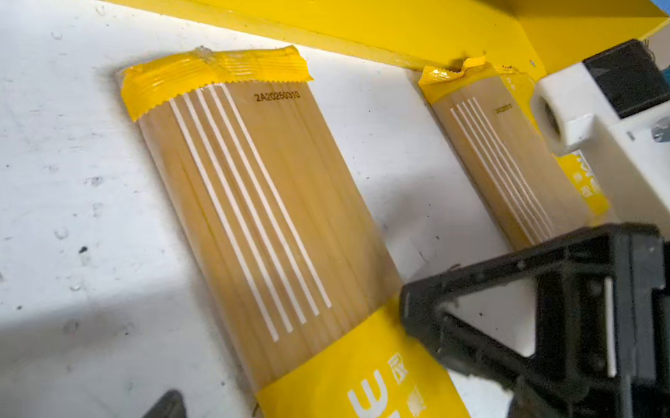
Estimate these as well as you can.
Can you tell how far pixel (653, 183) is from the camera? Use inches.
6.6
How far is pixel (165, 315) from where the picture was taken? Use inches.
6.2
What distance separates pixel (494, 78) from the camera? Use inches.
13.3
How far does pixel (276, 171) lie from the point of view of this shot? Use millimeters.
176
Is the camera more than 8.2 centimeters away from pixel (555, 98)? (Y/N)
Y.
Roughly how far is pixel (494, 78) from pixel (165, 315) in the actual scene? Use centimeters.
29.4
